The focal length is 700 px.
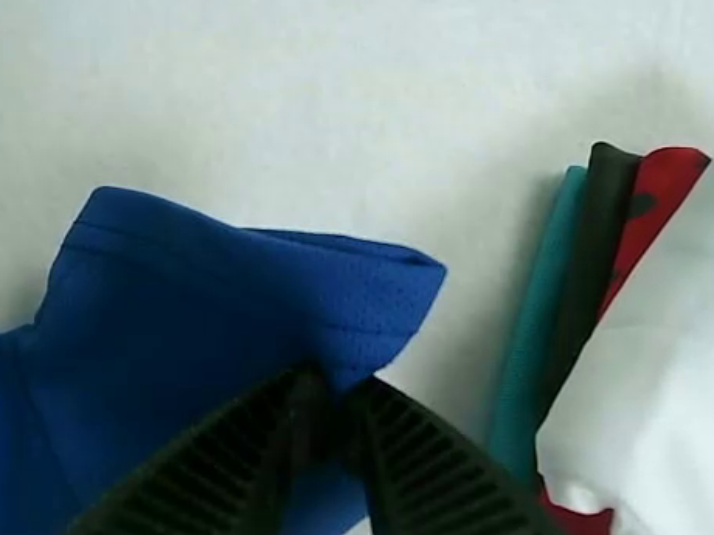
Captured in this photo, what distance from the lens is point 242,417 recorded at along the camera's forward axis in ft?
0.38

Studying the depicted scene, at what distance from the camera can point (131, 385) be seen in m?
0.16

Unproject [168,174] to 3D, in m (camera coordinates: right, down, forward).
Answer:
(-0.057, -0.028, 0.212)

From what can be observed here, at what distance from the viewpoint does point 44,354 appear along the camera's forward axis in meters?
0.18

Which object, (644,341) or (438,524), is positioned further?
(644,341)

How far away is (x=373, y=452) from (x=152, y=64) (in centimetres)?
15.6

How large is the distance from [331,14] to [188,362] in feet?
0.42

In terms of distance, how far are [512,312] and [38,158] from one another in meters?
0.15

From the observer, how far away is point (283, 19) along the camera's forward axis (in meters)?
0.23

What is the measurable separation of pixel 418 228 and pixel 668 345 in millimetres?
94

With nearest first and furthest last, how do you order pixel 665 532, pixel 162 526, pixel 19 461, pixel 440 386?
pixel 162 526
pixel 665 532
pixel 19 461
pixel 440 386

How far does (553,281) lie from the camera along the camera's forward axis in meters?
0.20

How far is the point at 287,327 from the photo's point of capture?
0.449 ft

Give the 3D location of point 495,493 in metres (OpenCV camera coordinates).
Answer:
(0.019, 0.031, 0.095)

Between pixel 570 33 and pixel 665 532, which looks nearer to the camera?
pixel 665 532

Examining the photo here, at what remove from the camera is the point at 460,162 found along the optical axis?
22.3 cm

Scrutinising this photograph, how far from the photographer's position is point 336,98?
0.22 m

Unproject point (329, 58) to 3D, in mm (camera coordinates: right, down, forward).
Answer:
(-9, -67, 225)

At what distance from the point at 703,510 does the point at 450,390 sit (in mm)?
91

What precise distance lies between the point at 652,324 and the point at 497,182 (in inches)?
3.52

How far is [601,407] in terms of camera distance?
0.440 feet

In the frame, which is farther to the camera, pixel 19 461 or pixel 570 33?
pixel 570 33

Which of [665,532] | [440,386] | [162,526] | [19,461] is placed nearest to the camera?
[162,526]
